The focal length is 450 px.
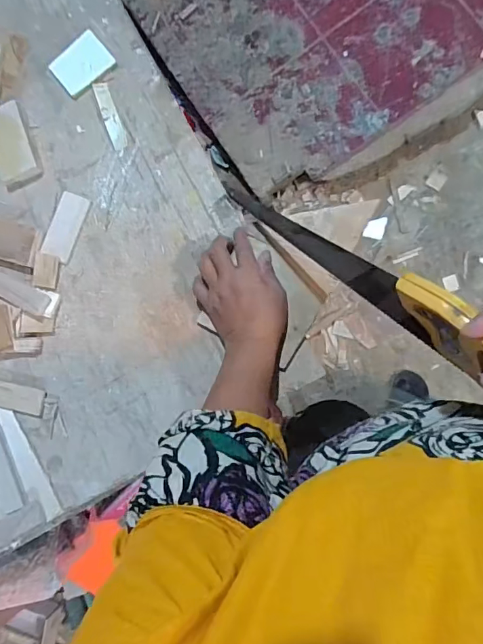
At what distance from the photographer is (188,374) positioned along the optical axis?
21.60 inches

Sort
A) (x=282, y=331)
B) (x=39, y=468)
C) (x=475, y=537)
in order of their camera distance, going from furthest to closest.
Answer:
1. (x=39, y=468)
2. (x=282, y=331)
3. (x=475, y=537)

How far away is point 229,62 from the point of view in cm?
117.0

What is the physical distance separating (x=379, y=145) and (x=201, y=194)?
71.1cm

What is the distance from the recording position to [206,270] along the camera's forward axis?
514mm

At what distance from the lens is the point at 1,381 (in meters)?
0.586

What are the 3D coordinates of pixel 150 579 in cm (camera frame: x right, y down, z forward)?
(-5.0, 14.3, 25.1)

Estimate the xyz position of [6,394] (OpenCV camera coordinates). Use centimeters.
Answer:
(-30.3, 9.4, 58.5)

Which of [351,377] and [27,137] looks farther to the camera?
[351,377]

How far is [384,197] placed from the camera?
1181mm

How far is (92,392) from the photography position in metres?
0.566

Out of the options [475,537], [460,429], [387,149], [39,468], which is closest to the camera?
[475,537]

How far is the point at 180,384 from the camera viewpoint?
1.805 ft

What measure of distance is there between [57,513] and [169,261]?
0.343 meters

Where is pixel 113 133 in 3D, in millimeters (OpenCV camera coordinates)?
(-165, -244, 587)

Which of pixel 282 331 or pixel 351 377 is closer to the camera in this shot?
pixel 282 331

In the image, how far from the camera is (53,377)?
22.77 inches

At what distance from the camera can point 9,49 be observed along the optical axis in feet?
2.032

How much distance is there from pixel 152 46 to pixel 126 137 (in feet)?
2.684

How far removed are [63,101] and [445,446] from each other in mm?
603

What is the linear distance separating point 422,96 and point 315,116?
25.2 centimetres

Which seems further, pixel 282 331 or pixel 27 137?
pixel 27 137

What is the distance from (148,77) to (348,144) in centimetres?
65.1
